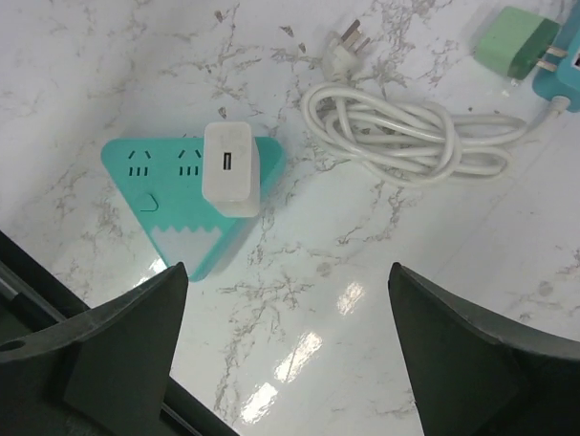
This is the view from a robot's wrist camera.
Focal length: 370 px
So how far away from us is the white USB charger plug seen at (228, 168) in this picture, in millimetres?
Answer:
243
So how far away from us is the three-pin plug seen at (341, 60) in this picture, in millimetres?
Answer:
301
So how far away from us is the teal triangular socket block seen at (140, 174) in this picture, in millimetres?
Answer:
302
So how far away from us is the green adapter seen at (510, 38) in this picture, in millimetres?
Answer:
290
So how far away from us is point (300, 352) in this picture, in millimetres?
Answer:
336
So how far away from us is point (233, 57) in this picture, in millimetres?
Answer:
332
